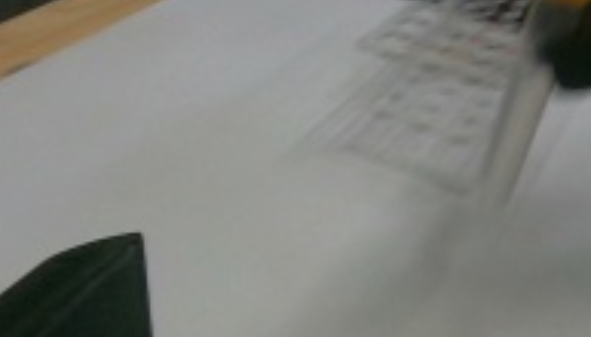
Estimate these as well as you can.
Hey, which is nearer the camera, the surface at x=365, y=151 or the surface at x=528, y=280? Use a full sentence.
Between the surface at x=365, y=151 and the surface at x=528, y=280, the one closer to the camera is the surface at x=528, y=280.

What's the depth to the surface at x=215, y=22? Use a full sentence.
Seen from the camera, the surface at x=215, y=22 lies at a depth of 0.544 metres.

In terms of distance from the camera, by what margin does the surface at x=347, y=179 exceed the surface at x=546, y=261? Use a full sentence.
Measured from the camera, the surface at x=347, y=179 sits behind the surface at x=546, y=261 by 0.053 metres.

In this image, which is closer: the surface at x=543, y=62 or the surface at x=234, y=38? Use a full sentence.
In the depth comparison of the surface at x=543, y=62 and the surface at x=234, y=38, the closer one is the surface at x=543, y=62.

